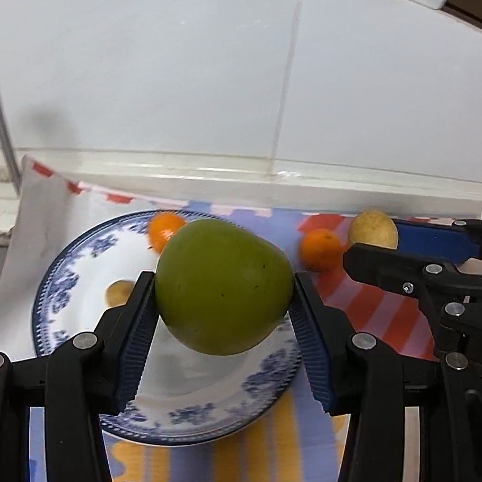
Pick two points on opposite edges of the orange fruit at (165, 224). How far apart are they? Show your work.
Actual span ≈ 3.4 cm
Edges: (150, 243), (175, 213)
Apparent span = √((175 - 150)² + (243 - 213)²) = 39 px
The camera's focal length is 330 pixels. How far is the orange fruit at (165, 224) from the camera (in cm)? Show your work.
Depth = focal length × actual span / apparent span = 330 × 3.4 / 39 = 28.8 cm
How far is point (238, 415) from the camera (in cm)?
17.8
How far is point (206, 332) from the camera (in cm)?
9.3
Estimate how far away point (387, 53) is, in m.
0.255
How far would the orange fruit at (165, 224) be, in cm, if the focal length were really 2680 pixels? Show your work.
Depth = focal length × actual span / apparent span = 2680 × 3.4 / 39 = 233.6 cm
